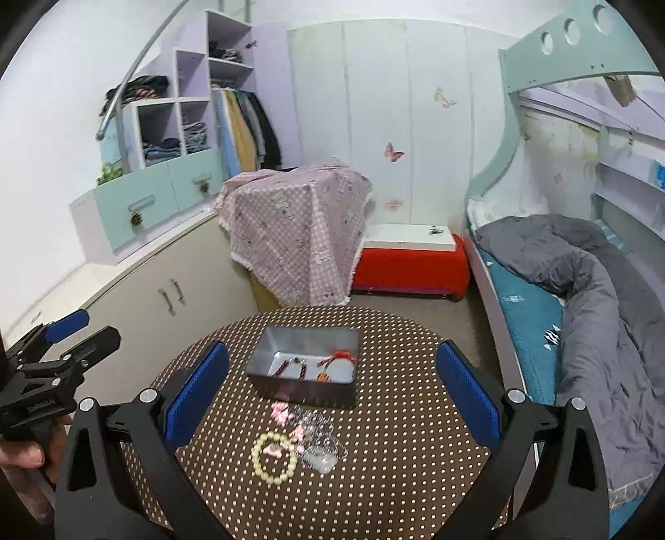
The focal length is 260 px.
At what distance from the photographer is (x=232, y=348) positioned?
429mm

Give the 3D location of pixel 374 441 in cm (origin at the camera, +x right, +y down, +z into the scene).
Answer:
(5.3, 21.2, 26.5)

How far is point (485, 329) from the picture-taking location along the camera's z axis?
1.28 meters

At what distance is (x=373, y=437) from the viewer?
0.27 metres

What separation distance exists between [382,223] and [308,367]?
4.951 ft

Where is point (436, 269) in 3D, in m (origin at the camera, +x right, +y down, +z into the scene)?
(0.622, -0.008, 1.432)

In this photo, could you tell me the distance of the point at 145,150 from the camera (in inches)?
29.18

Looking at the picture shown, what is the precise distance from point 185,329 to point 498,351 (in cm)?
127.0

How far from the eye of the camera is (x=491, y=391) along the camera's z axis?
6.6 cm

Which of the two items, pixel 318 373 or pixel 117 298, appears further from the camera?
pixel 117 298

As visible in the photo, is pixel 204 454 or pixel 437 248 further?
pixel 437 248

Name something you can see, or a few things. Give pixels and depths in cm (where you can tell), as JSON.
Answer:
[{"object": "whole round brown dotted table", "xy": [395, 416], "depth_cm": 29.3}, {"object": "clear crystal strand", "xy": [320, 440]}, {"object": "red cord bracelet", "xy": [339, 359]}, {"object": "open grey metal tin", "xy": [306, 366], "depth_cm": 38.0}, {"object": "pale yellow bead bracelet", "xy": [274, 457]}]

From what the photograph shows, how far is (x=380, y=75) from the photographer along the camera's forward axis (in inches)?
48.73

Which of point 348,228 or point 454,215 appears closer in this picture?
point 348,228

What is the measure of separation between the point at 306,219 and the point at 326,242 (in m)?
0.13

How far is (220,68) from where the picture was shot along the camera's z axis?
1075 millimetres

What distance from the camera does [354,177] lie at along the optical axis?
1403 mm

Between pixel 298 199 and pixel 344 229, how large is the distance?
40.4 centimetres
